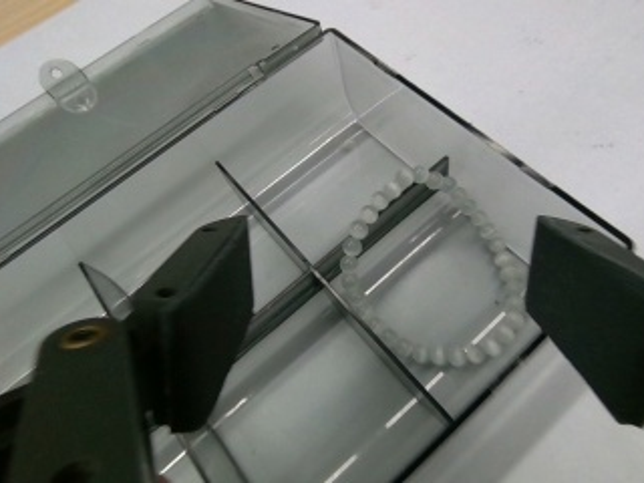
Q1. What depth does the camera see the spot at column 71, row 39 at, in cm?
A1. 25.8 cm

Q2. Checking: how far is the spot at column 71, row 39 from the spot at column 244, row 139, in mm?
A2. 142 mm

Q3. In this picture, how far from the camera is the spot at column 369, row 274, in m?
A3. 0.157 m

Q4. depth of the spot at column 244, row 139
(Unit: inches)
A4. 7.7 in

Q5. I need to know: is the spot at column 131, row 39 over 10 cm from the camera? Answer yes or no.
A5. yes

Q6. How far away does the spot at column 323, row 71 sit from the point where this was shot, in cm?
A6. 17.2 cm

